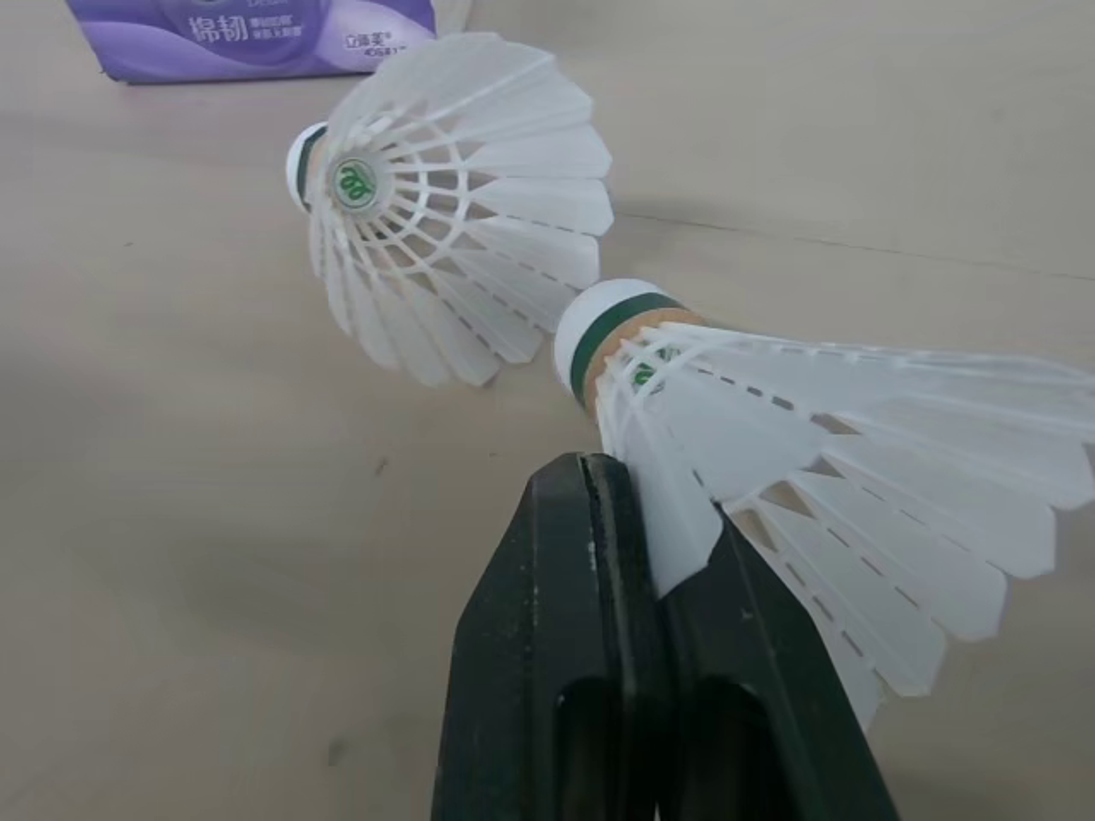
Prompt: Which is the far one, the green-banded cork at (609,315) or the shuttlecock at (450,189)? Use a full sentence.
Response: Checking the green-banded cork at (609,315) against the shuttlecock at (450,189), the farther from the camera turns out to be the shuttlecock.

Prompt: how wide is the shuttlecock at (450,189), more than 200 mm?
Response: Nope

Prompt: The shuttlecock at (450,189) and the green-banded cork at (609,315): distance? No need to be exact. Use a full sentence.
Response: From the shuttlecock at (450,189) to the green-banded cork at (609,315) it is 6 cm.

